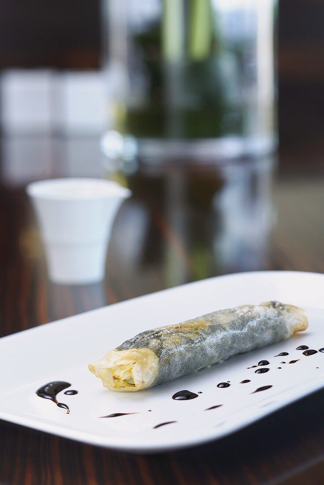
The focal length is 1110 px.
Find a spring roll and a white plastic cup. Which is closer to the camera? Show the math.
Spring roll: at (195, 344), depth ≈ 55.4 cm
White plastic cup: at (76, 225), depth ≈ 82.3 cm
Depths: 55.4 < 82.3
Closer to the camera: spring roll
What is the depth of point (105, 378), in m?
0.534
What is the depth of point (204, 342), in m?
0.558
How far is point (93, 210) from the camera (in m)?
0.820
